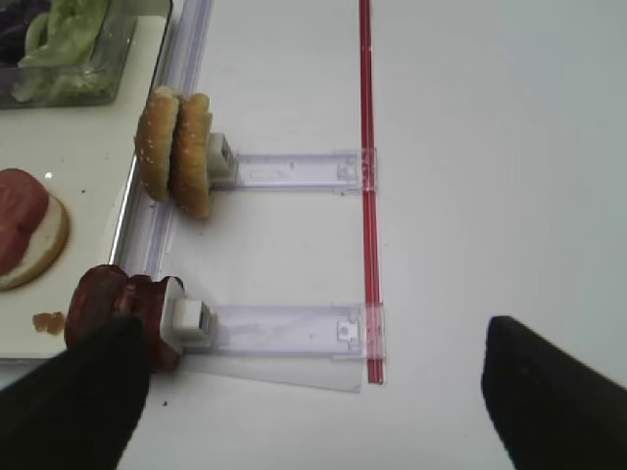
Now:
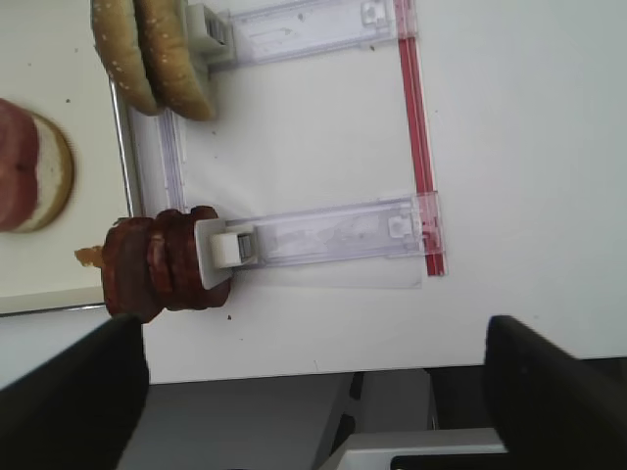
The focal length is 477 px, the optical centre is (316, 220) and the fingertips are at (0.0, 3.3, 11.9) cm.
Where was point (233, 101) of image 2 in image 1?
[224, 213]
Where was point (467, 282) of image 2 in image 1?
[404, 393]
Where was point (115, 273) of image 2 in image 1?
[85, 298]
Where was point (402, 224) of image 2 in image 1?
[349, 329]
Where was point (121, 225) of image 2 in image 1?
[103, 268]
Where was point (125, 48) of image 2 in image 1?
[162, 132]
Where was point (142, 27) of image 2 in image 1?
[178, 126]
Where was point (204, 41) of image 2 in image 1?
[216, 159]
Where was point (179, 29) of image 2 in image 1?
[204, 136]
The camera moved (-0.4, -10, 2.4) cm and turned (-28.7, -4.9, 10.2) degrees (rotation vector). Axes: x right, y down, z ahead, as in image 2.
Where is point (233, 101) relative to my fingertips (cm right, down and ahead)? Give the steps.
In image 1: (224, 213)
Lens distortion: small
With the camera's turn undone = (224, 213) rotated by (28.7, 4.9, -10.2) degrees = (234, -31)
Disparity in y = -31 - 101 = -132 px
Pixels from centre = -31 - 220 = -251 px
Depth = (focal length · move down - pixels from centre · move ahead) / disparity = (477 · (-10) - (-251) · 2.4) / (-132) = (-4770 - (-602.4)) / (-132) = -4167.6 / (-132) = 31.6 cm
Right of the camera = (x - centre x) · depth / focal length = (233 - 316) · 31.6 / 477 = -5.5 cm
Down from the camera = (y - centre y) · depth / focal length = (101 - 220) · 31.6 / 477 = -7.9 cm
Offset = (right, down, depth) - fingertips = (-5.5, -7.9, 31.6) - (0.0, 3.3, 11.9) = (-5.5, -11.2, 19.7) cm
Is that point where the fingertips would close? no
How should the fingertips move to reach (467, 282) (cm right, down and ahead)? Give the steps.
In image 1: (404, 393)
Lens distortion: small
With the camera's turn undone = (404, 393) rotated by (28.7, 4.9, -10.2) degrees = (451, 127)
Disparity in y = 127 - 282 = -155 px
Pixels from centre = 127 - 220 = -93 px
Depth = (focal length · move down - pixels from centre · move ahead) / disparity = (477 · (-10) - (-93) · 2.4) / (-155) = (-4770 - (-223.2)) / (-155) = -4546.8 / (-155) = 29.3 cm
Right of the camera = (x - centre x) · depth / focal length = (467 - 316) · 29.3 / 477 = 9.3 cm
Down from the camera = (y - centre y) · depth / focal length = (282 - 220) · 29.3 / 477 = 3.8 cm
Offset = (right, down, depth) - fingertips = (9.3, 3.8, 29.3) - (0.0, 3.3, 11.9) = (9.3, 0.5, 17.4) cm
Is that point where the fingertips would close? no
